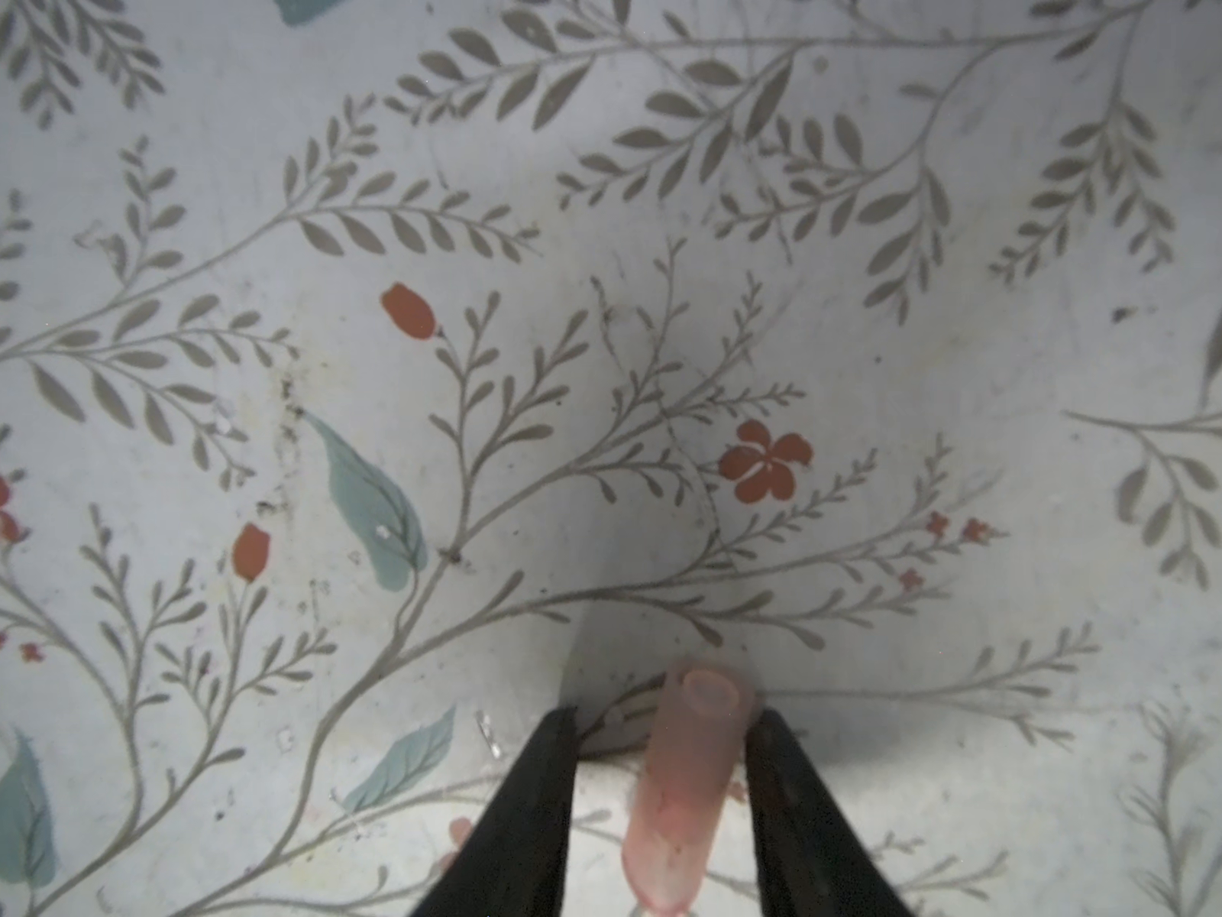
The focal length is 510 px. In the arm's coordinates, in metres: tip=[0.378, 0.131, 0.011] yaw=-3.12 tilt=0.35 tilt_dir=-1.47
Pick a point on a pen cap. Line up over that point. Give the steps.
Pen cap: at (677, 786)
Going straight down, the gripper lands at: (660, 741)
Gap right in the image: about 0.003 m
Gap up in the image: about -0.004 m
Image right, in the arm's axes = (cos(yaw), sin(yaw)) = (cos(-3.12), sin(-3.12)) = (-1.000, -0.022)
Image up, in the arm's axes = (-sin(yaw), cos(yaw)) = (0.022, -1.000)
Move = gap right * image right + gap up * image up = 0.003 * (-1.000, -0.022) + (-0.004) * (0.022, -1.000) = (-0.003, 0.004) m
Goal = tip + move = (0.378, 0.131) + (-0.003, 0.004) = (0.375, 0.135) m
Length of the move = sqrt((-0.003)^2 + 0.004^2) = 0.005 m
Already lined up (within 0.02 m)? 0.005 < 0.02, so yes
